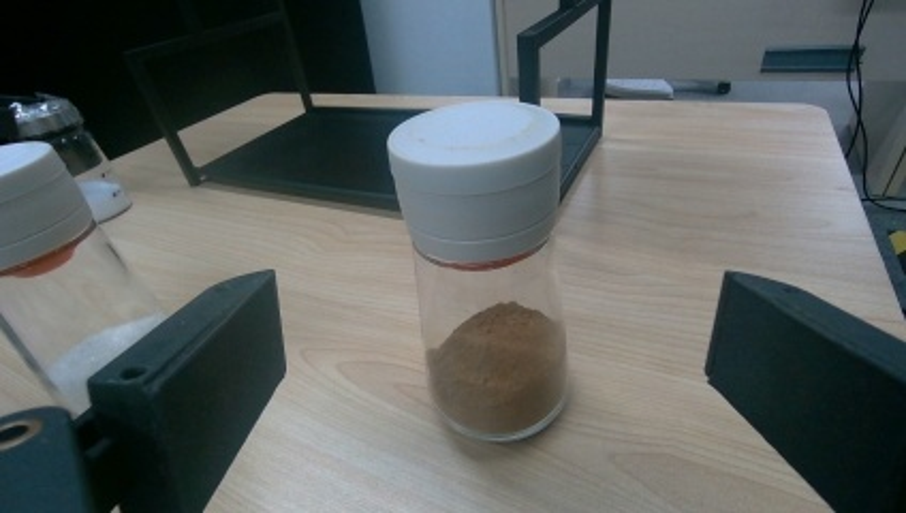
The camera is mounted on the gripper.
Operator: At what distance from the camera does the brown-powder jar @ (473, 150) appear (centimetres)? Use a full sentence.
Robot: The brown-powder jar @ (473, 150) appears at a camera distance of 15.7 centimetres.
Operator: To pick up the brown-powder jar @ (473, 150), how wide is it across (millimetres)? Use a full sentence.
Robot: From the image, the width of the brown-powder jar @ (473, 150) is estimated at 57 millimetres.
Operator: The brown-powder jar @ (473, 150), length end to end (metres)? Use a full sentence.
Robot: The physical length of the brown-powder jar @ (473, 150) comes to roughly 0.156 metres.
